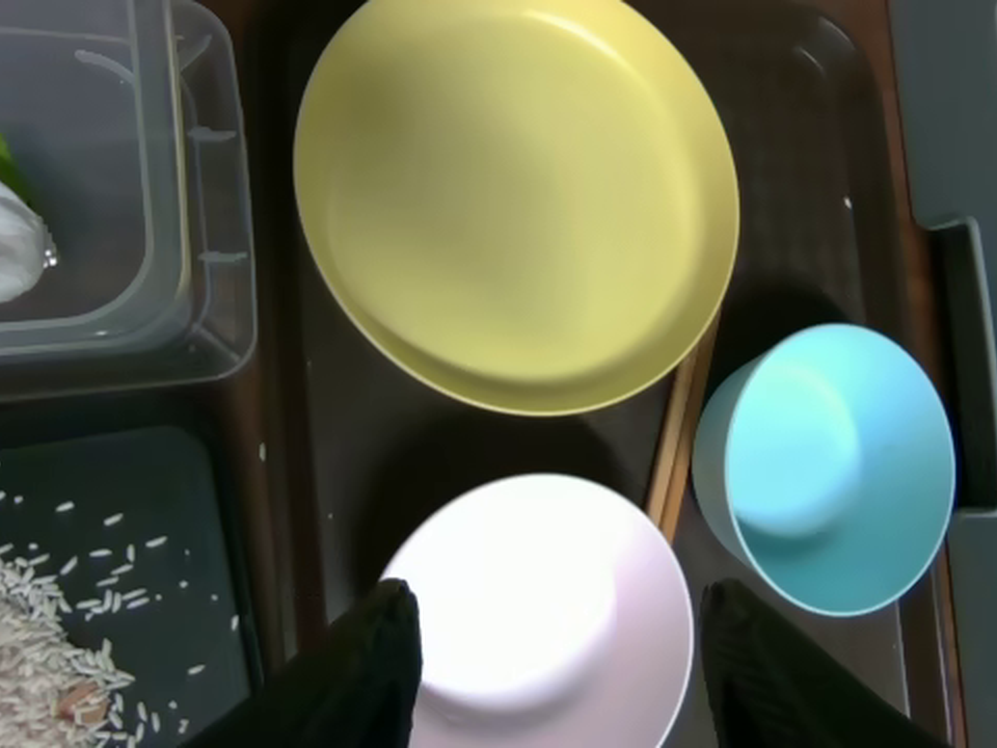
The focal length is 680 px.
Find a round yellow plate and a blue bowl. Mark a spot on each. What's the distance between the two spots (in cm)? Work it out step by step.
Round yellow plate: at (520, 204), depth ≈ 28.6 cm
Blue bowl: at (825, 458), depth ≈ 32.4 cm
Gap across the image ≈ 18.3 cm
Depth gap = 32.4 - 28.6 = 3.8 cm
Total distance = sqrt(gap across the image^2 + depth gap^2) = sqrt(18.3^2 + 3.8^2) = 18.7 cm
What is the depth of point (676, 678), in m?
0.248
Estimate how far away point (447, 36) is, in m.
0.270
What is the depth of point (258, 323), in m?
0.248
